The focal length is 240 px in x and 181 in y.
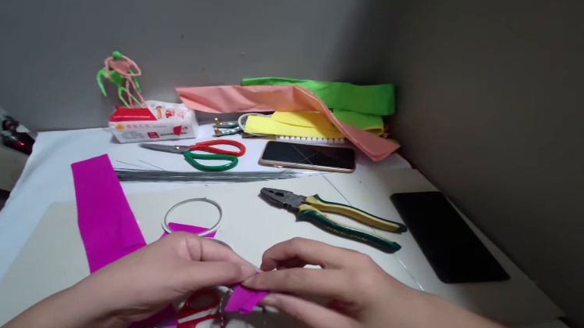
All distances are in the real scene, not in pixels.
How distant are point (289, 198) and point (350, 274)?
0.198m

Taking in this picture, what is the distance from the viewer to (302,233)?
31.6cm

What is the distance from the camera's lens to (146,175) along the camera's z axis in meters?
0.410

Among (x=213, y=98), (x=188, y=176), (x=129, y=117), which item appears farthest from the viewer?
(x=213, y=98)

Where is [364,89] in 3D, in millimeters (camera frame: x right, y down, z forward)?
(134, -185, 530)

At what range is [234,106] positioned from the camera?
0.556 metres

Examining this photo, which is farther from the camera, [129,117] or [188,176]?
[129,117]

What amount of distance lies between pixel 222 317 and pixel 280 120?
0.471 metres

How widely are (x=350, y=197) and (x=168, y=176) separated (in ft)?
1.015

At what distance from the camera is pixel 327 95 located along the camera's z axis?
1.933 ft

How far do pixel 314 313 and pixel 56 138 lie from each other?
69.1 cm

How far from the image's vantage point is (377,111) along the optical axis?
1.689 feet

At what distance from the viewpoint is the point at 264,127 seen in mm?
528

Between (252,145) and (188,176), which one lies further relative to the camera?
(252,145)

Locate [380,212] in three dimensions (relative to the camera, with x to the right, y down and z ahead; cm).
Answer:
(12.3, 9.2, 35.4)

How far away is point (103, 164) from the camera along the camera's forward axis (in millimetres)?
427

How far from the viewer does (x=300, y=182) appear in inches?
15.95

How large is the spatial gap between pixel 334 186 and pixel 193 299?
28.3 cm

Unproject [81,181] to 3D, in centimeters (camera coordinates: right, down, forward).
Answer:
(-36.8, 3.7, 38.1)

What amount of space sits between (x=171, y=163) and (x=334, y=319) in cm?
41.3

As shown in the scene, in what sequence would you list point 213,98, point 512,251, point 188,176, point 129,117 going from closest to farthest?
point 512,251 < point 188,176 < point 129,117 < point 213,98

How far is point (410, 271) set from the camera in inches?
11.10

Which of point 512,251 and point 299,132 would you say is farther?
point 299,132
